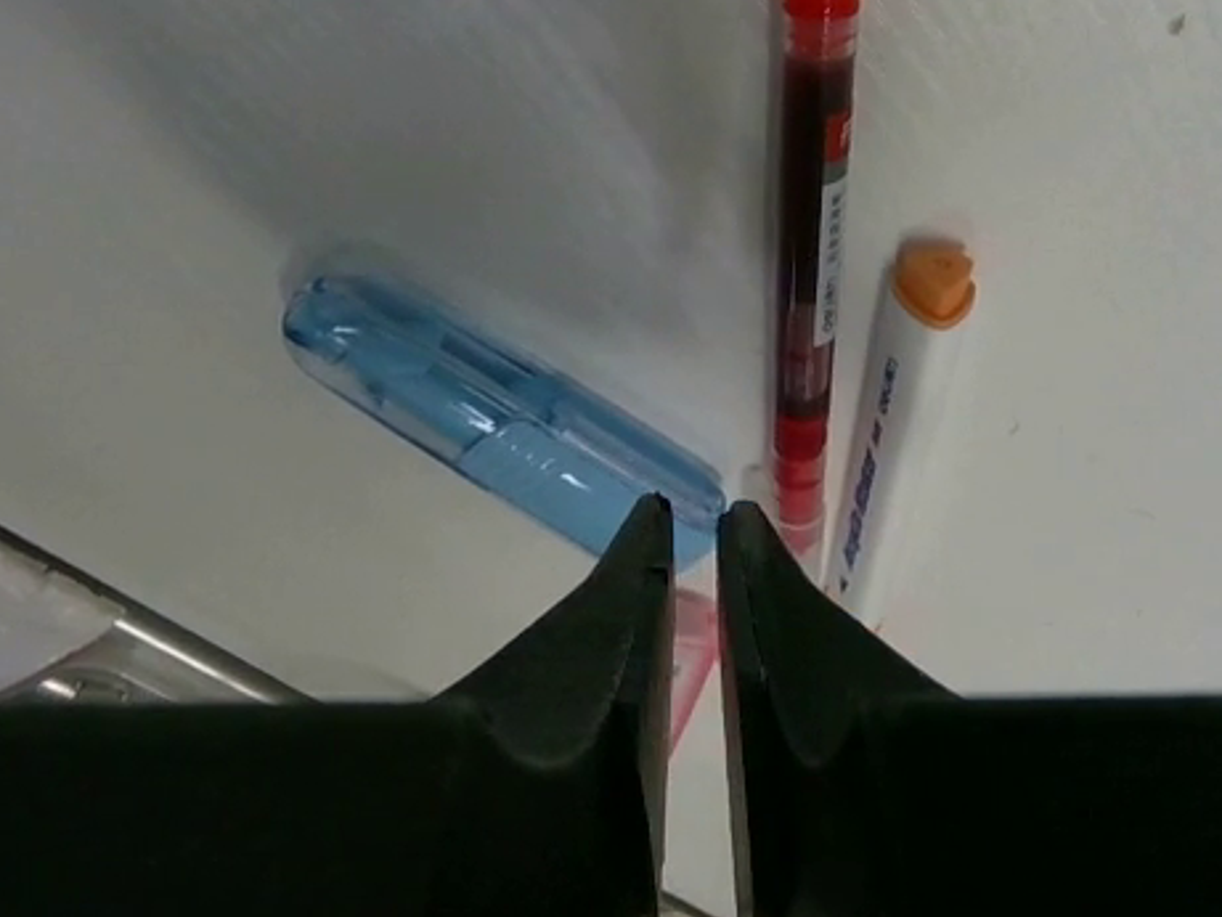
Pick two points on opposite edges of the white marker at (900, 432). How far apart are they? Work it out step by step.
Physical span ~ 1.4 cm
Opposite edges: (856, 421), (928, 440)
Apparent span = sqrt((928 - 856)**2 + (440 - 421)**2) = 74 px
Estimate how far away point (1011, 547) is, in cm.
21.0
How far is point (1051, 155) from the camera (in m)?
0.147
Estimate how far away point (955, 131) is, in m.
0.145
